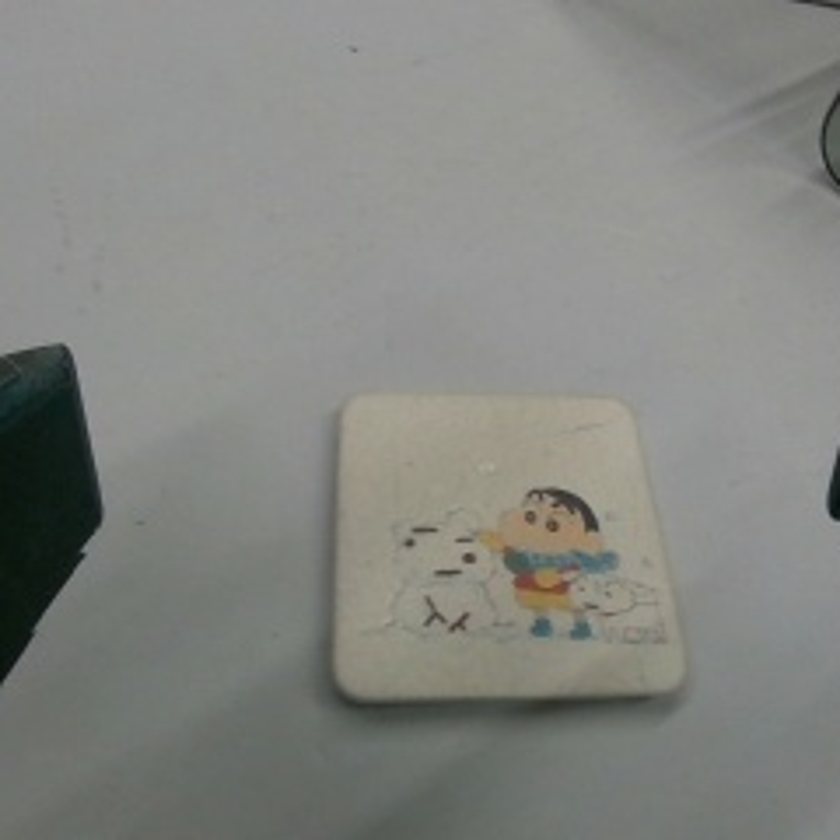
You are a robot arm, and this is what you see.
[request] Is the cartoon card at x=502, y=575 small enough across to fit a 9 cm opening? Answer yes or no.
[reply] Yes.
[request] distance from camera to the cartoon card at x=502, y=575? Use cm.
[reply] 13.4
